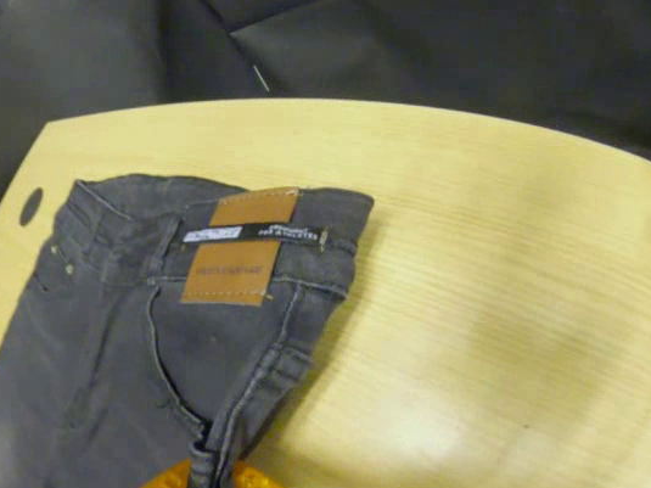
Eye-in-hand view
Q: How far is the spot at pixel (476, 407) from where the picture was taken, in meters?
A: 0.133 m
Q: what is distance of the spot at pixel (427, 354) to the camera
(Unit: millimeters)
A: 150 mm
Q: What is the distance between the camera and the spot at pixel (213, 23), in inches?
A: 25.0 in
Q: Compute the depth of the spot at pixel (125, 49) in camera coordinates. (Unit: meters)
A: 0.503 m
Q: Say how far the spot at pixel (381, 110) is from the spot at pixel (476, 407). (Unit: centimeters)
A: 17.7 cm
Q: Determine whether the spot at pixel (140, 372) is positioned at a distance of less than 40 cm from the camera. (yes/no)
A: Yes
